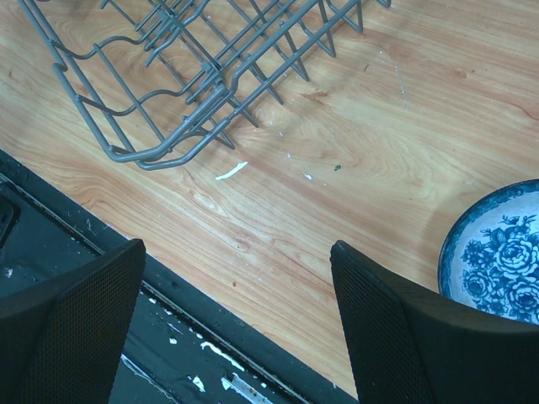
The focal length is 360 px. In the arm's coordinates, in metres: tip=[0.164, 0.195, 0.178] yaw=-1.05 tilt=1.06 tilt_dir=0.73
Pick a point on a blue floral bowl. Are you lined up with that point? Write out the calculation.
Blue floral bowl: at (523, 265)
Going straight down, the gripper lands at: (313, 251)
Offset right in the image ~ 0.145 m
Offset up in the image ~ -0.009 m
Image right, in the arm's axes = (cos(yaw), sin(yaw)) = (cos(-1.05), sin(-1.05)) = (0.498, -0.867)
Image up, in the arm's axes = (-sin(yaw), cos(yaw)) = (0.867, 0.498)
Move = offset right * image right + offset up * image up = 0.145 * (0.498, -0.867) + (-0.009) * (0.867, 0.498) = (0.064, -0.130) m
New position = tip + move = (0.164, 0.195) + (0.064, -0.130) = (0.228, 0.065) m
Distance to move = sqrt(0.064**2 + (-0.130)**2) = 0.145 m
Lined up (within 0.02 m)? 0.145 >= 0.02, so no
